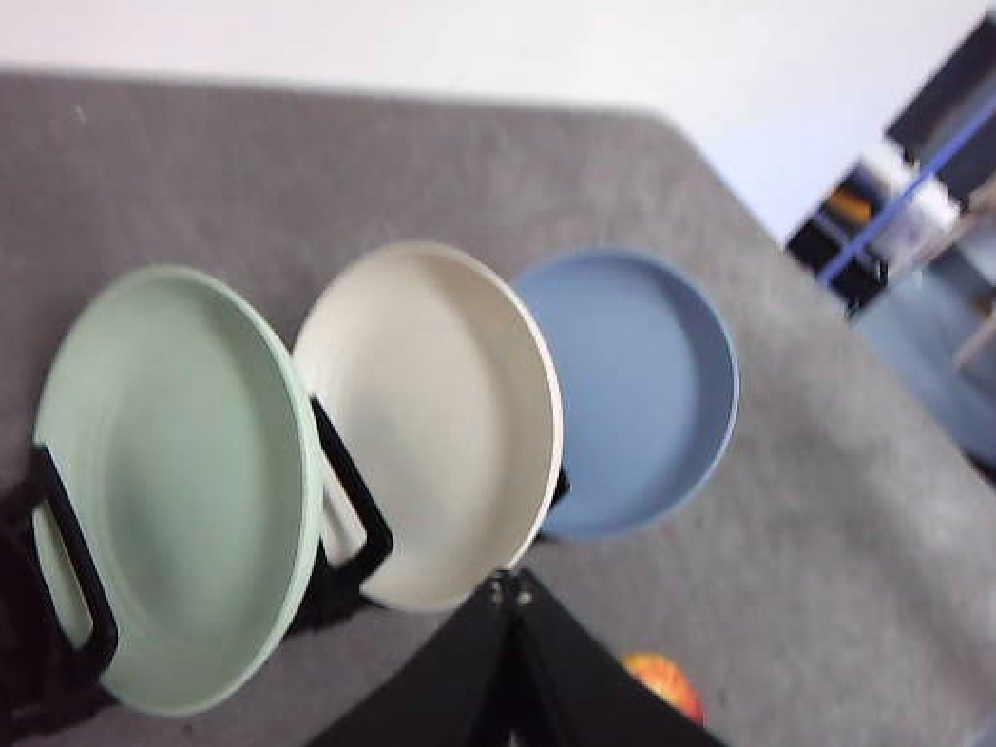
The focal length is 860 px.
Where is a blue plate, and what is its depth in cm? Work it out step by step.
Location: (641, 346)
Opposite edges: (617, 250), (649, 524)
Apparent size = sqrt((649 - 617)^2 + (524 - 250)^2) = 276 px
True size ≈ 18.4 cm
Distance from the camera = focal length * true size / apparent size = 860 * 18.4 / 276 = 57.3 cm
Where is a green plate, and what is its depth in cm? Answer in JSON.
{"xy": [177, 432], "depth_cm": 40.8}
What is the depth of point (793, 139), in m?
1.415
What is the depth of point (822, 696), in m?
0.641
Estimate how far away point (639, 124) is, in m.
1.082
